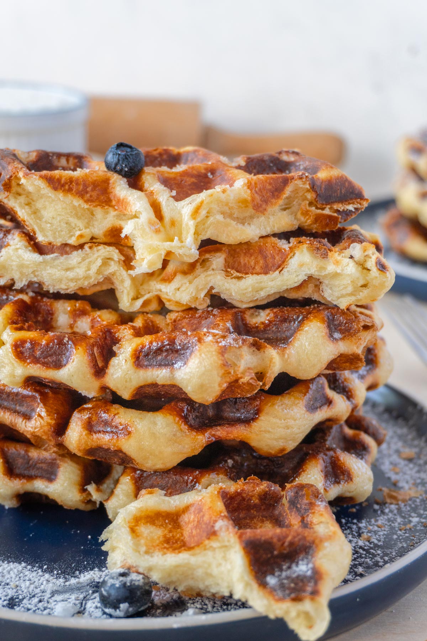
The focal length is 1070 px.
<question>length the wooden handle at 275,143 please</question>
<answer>11.3 centimeters</answer>
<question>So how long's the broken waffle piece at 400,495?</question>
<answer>1.2 centimeters</answer>
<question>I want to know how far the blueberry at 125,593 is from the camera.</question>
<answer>26.7 centimeters</answer>
